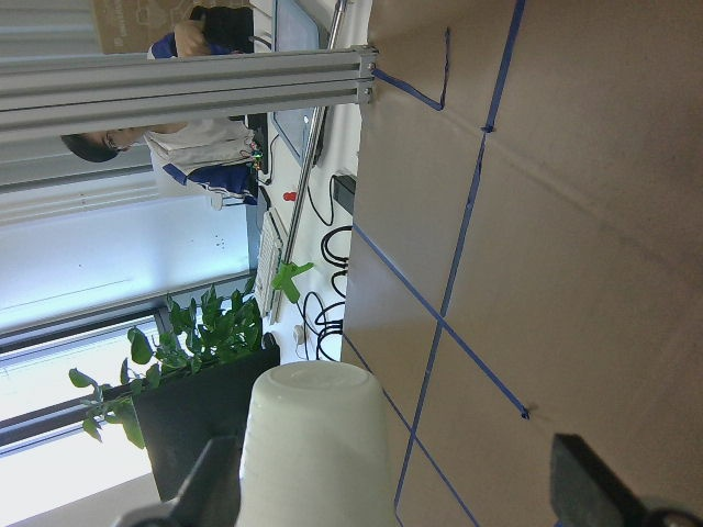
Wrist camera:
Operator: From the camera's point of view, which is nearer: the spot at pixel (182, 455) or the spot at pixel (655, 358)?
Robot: the spot at pixel (655, 358)
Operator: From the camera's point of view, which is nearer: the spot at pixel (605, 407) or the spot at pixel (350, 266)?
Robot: the spot at pixel (605, 407)
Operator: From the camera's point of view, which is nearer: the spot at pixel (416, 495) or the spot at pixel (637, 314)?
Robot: the spot at pixel (637, 314)
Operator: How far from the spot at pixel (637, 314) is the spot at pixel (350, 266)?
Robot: about 19.9 inches
